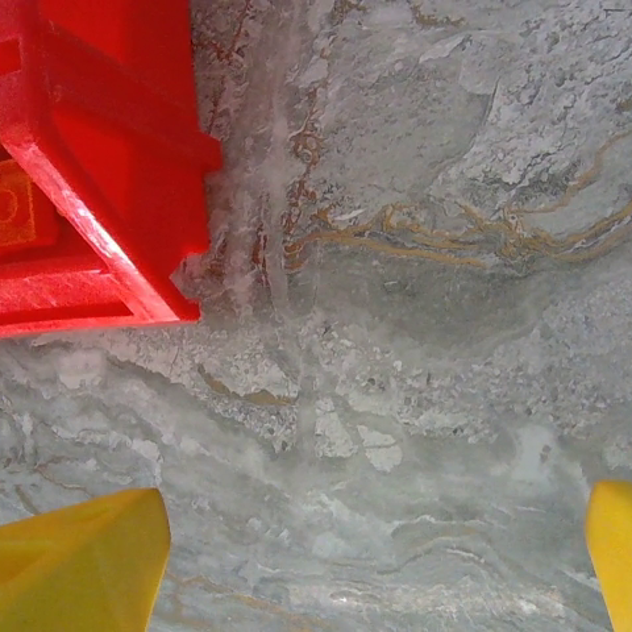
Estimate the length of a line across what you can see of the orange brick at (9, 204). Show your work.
Physical size ≈ 3.3 cm
Edges: (6, 161), (14, 250)
Size in pixels = sqrt((14 - 6)^2 + (250 - 161)^2) = 89 px
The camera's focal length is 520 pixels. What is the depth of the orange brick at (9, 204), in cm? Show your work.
Distance from the camera = focal length * physical size / size in pixels = 520 * 3.3 / 89 = 19.3 cm
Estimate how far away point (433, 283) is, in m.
0.159
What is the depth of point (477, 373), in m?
0.155
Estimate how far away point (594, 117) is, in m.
0.145
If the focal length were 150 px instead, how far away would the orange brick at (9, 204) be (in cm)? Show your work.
Distance from the camera = focal length * physical size / size in pixels = 150 * 3.3 / 89 = 5.6 cm
